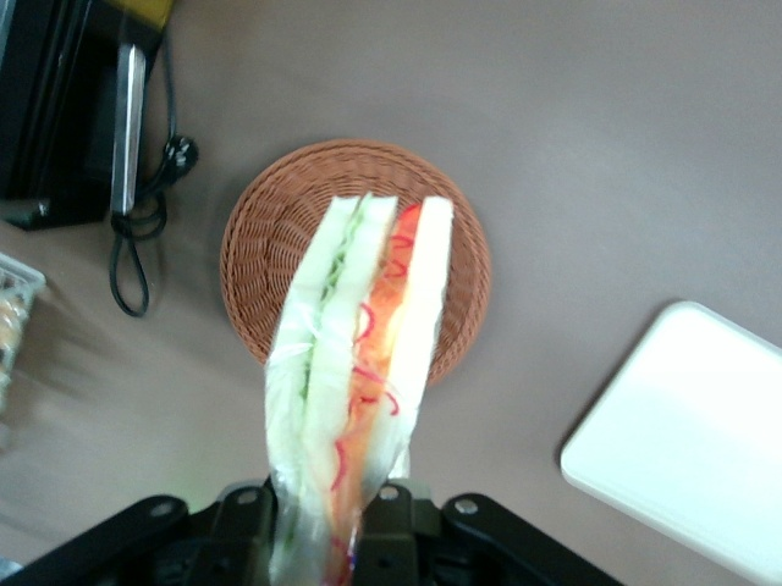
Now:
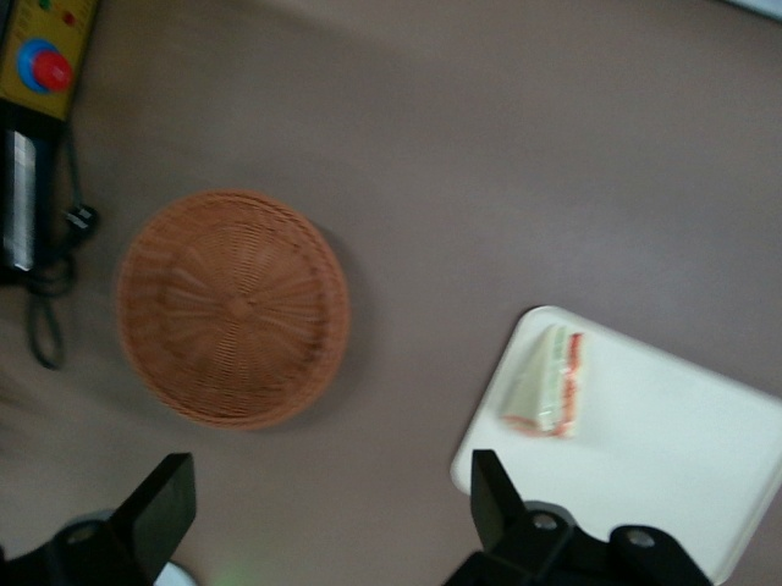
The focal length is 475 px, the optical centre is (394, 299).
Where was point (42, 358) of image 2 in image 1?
[123, 303]
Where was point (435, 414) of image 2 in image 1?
[549, 400]
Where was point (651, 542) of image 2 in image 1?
on the gripper
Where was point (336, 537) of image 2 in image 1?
hidden
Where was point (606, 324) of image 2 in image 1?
[749, 326]
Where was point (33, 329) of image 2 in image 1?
[114, 271]
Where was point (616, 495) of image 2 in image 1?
[718, 493]
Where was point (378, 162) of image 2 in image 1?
[532, 122]
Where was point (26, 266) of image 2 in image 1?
[127, 207]
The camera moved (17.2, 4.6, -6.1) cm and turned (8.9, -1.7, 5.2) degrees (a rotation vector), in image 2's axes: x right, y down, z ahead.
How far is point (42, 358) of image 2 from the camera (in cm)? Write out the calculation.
Match in image 1: (123, 303)
Lens distortion: small
With the camera's turn undone = (123, 303) rotated by (-8.9, 1.7, -5.2) degrees = (142, 401)
Shift in x = 142 - 42 = 100 px
Pixels from centre = 142 - 394 = -252 px
Depth = (focal length * move right - pixels from centre * move ahead) / shift = (475 * 17.2 - (-252) * (-6.1)) / 100 = (8170 - 1537.2) / 100 = 6632.8 / 100 = 66.3 cm
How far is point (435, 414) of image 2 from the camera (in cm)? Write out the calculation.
Match in image 1: (549, 400)
Lens distortion: small
With the camera's turn undone = (549, 400) rotated by (-8.9, 1.7, -5.2) degrees = (585, 466)
Shift in x = 585 - 435 = 150 px
Pixels from centre = 585 - 394 = 191 px
Depth = (focal length * move right - pixels from centre * move ahead) / shift = (475 * 17.2 - 191 * (-6.1)) / 150 = (8170 - (-1165.1)) / 150 = 9335.1 / 150 = 62.2 cm
